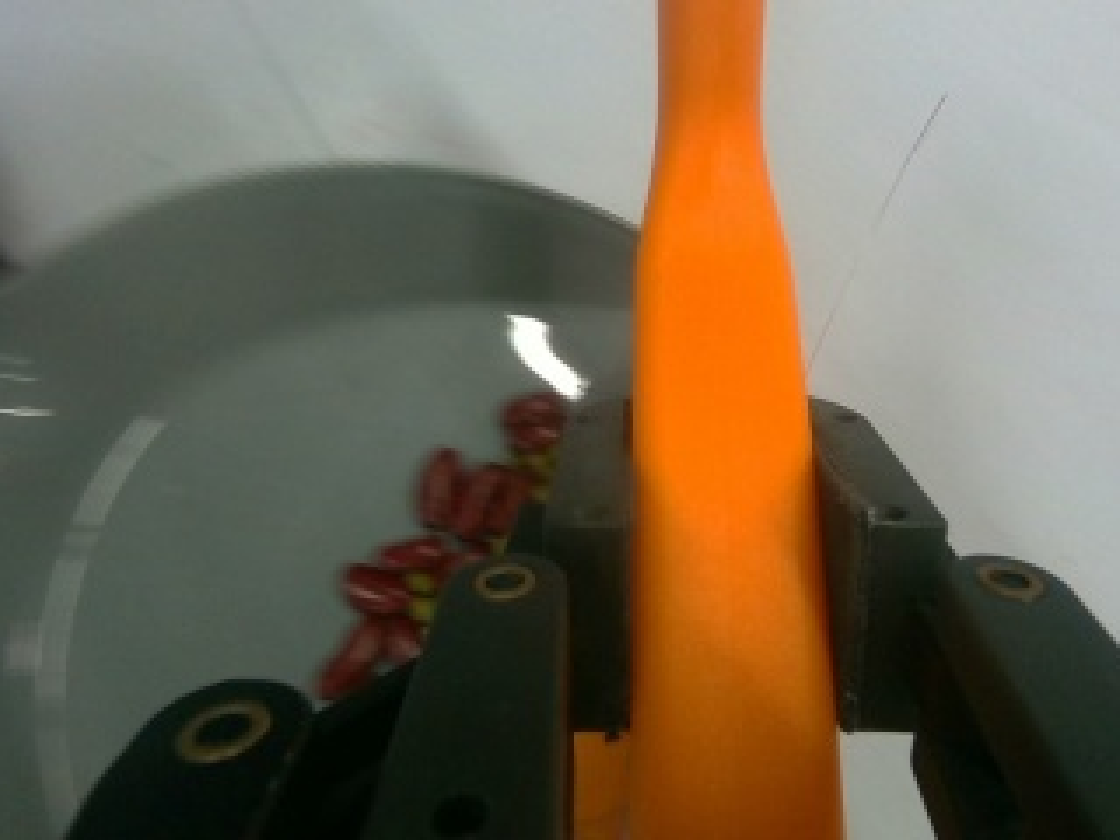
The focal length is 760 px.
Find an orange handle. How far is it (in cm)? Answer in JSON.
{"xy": [733, 761], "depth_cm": 7.5}
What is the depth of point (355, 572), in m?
0.157
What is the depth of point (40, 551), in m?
0.160
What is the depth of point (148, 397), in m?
0.175
